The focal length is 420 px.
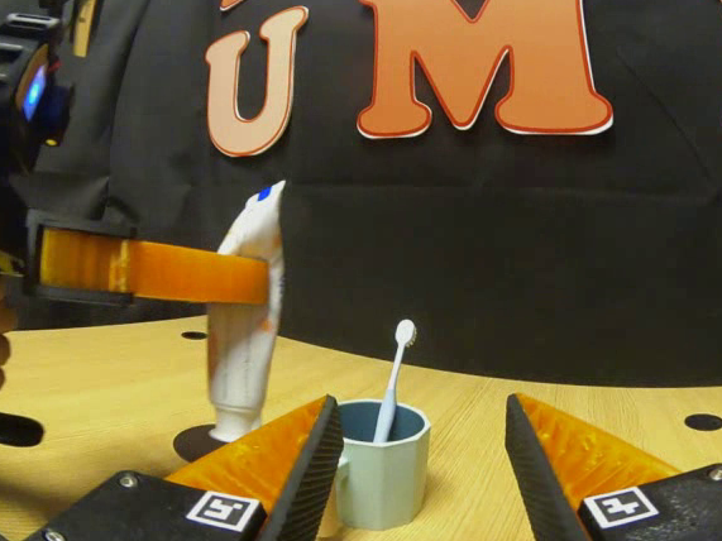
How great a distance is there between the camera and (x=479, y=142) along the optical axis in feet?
1.49

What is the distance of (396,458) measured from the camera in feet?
0.73

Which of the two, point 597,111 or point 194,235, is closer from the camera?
point 597,111

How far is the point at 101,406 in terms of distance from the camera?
0.38 m

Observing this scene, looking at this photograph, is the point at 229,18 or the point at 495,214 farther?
the point at 229,18

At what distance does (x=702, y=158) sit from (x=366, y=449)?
1.541 ft

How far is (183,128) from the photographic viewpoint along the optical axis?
0.72 metres

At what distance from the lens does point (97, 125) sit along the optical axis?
70.4 cm

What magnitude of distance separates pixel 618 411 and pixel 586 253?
0.756ft

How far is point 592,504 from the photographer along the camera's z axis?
0.06 m

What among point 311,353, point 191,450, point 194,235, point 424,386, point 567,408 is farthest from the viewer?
point 194,235

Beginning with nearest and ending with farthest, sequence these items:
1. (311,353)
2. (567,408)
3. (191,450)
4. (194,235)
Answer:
1. (191,450)
2. (567,408)
3. (311,353)
4. (194,235)

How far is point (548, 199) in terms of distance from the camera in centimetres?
43.4

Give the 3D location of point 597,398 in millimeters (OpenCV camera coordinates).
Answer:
(296, 200, 436)

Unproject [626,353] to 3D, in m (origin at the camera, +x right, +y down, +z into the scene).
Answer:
(0.339, 0.135, 0.437)

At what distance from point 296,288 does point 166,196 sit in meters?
0.37

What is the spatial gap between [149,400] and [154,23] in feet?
2.93

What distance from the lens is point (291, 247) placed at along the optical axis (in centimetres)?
66.3

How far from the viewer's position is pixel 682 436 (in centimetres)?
29.6

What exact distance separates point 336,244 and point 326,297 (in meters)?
0.10

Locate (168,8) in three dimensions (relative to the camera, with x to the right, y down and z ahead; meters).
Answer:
(-0.488, -0.665, 0.674)

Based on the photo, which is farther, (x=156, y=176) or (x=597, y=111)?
(x=156, y=176)

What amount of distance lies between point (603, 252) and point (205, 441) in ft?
1.65
